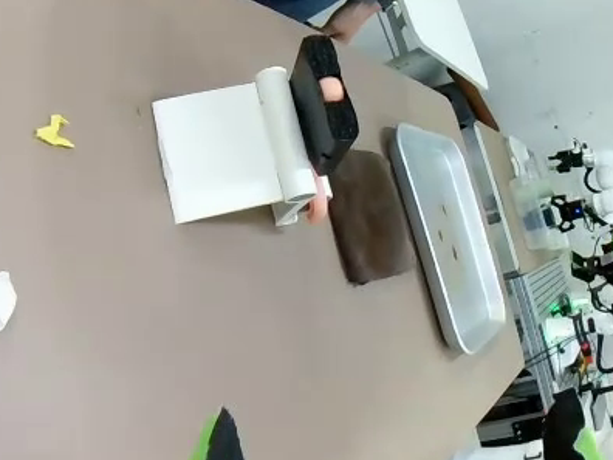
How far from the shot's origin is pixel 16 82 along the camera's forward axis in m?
0.332

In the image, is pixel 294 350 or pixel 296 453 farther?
pixel 294 350

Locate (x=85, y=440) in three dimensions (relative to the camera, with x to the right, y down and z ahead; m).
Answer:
(-0.134, 0.125, 0.304)

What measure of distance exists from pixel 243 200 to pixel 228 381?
0.138m

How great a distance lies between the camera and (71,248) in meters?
0.338

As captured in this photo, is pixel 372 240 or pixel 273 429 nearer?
pixel 273 429

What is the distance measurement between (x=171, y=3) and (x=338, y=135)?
238mm

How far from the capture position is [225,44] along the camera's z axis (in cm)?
54.2

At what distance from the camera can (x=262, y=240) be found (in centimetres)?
50.2

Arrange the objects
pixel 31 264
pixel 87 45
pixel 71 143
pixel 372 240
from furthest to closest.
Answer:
pixel 372 240
pixel 87 45
pixel 71 143
pixel 31 264

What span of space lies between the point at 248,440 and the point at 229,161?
0.215 m

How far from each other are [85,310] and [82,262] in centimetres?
3.1

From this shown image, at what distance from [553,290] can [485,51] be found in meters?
2.047

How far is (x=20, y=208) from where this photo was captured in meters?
0.314

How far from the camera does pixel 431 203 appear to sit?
877 millimetres

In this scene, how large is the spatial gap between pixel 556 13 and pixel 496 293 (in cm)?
305.5

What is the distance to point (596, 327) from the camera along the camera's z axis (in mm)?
1935

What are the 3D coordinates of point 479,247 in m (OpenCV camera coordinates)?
(0.314, 0.031, 0.993)

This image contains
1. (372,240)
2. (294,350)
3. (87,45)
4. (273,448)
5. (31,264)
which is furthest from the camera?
(372,240)

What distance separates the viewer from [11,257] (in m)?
0.301

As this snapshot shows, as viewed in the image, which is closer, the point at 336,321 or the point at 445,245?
the point at 336,321

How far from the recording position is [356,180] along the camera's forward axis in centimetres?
66.2

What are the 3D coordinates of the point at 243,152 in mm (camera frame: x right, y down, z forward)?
(-49, -60, 432)
